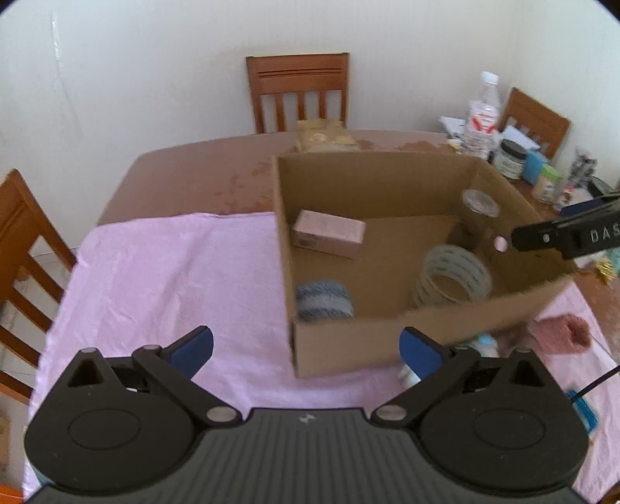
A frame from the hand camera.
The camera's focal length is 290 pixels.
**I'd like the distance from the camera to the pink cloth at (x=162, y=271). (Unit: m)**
0.319 m or so.

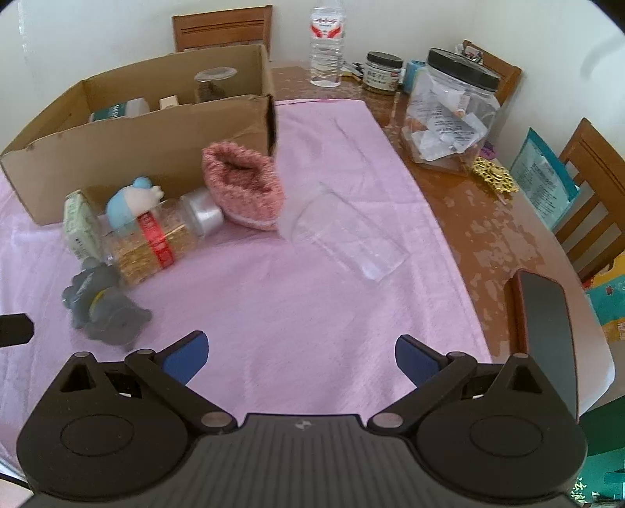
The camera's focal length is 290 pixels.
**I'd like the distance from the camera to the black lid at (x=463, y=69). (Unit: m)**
0.213 m or so.

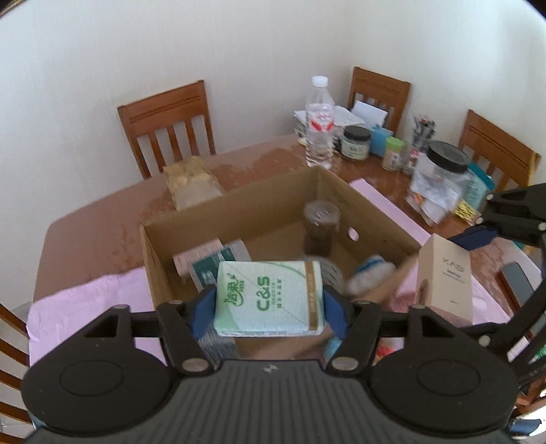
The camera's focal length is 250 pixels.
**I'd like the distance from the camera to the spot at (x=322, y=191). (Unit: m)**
0.407 m or so.

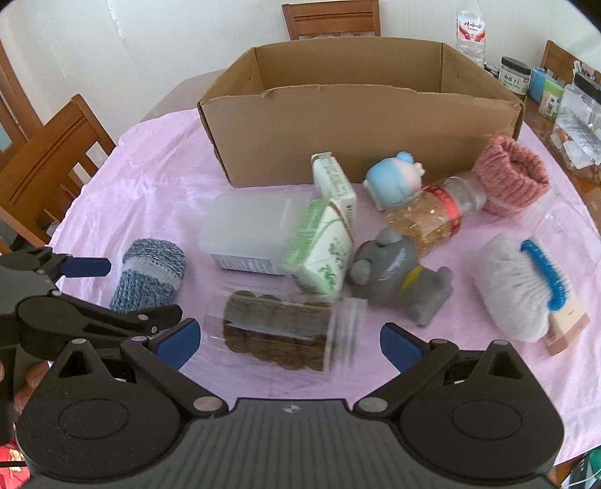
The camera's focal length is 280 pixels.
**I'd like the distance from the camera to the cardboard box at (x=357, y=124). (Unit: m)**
0.201 m or so.

